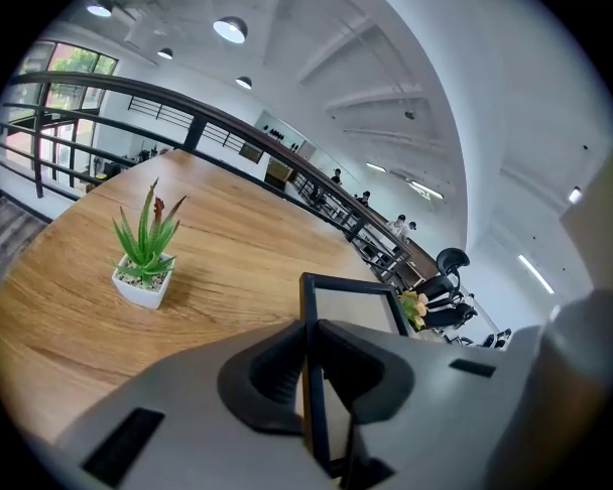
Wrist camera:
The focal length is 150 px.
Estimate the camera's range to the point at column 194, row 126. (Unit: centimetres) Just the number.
51
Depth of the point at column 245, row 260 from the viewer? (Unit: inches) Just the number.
11
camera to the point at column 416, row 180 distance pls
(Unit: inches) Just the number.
169
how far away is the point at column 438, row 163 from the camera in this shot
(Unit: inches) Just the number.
115
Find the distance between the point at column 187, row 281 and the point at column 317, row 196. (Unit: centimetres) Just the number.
461
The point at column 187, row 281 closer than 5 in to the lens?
No.
